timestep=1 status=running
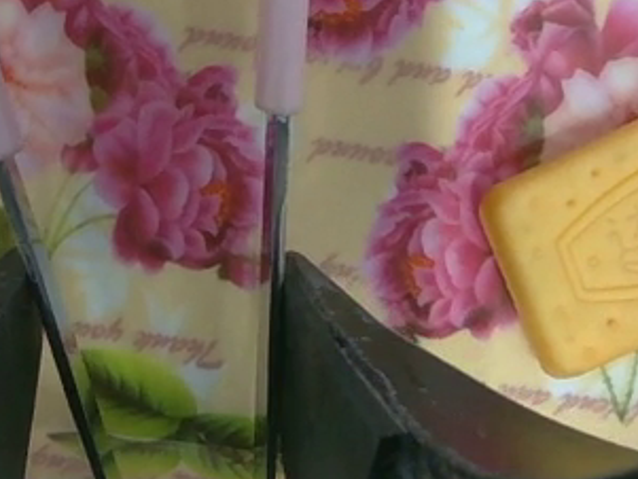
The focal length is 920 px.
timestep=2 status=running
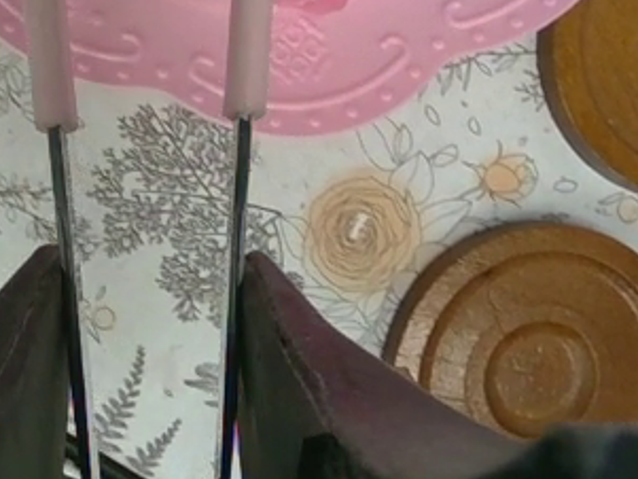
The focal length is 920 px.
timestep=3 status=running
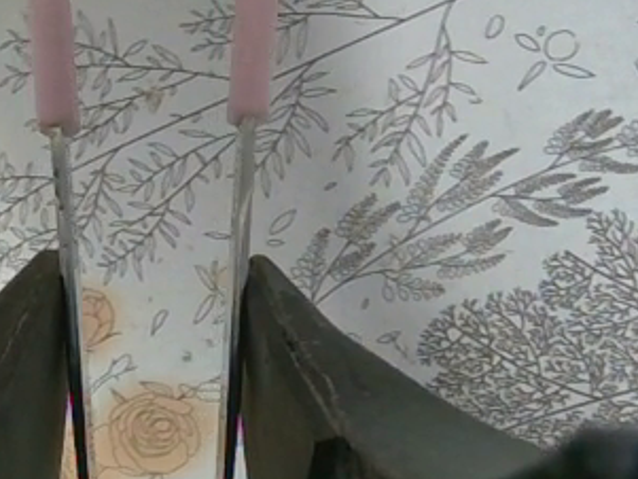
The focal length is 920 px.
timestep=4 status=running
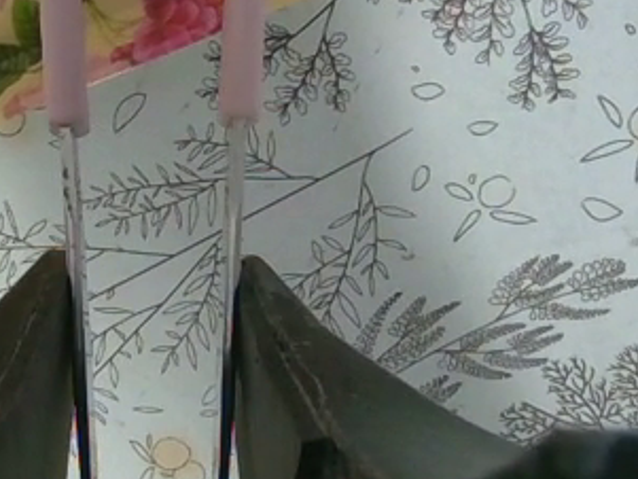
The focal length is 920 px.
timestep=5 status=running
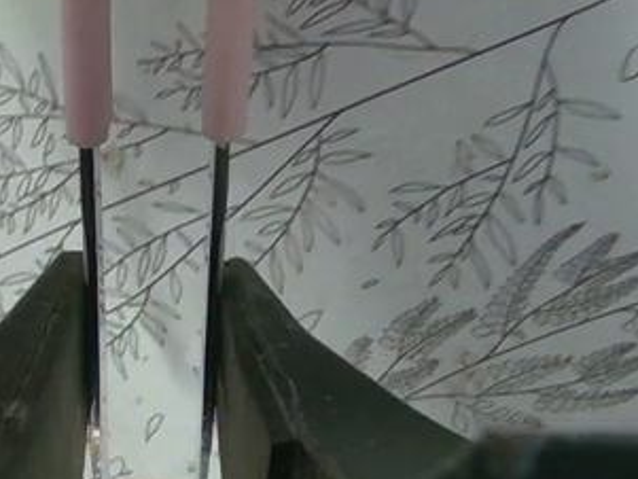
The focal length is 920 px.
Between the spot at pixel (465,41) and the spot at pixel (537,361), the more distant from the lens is the spot at pixel (537,361).
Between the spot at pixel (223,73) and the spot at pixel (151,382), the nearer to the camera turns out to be the spot at pixel (223,73).
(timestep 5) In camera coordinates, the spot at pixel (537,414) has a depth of 18.3 cm.
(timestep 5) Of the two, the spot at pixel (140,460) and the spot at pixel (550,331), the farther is the spot at pixel (140,460).
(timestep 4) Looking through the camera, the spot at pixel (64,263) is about 13.3 cm away.
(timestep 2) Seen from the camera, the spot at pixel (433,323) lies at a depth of 31.9 cm.
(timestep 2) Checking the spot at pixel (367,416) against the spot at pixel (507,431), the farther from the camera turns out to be the spot at pixel (507,431).
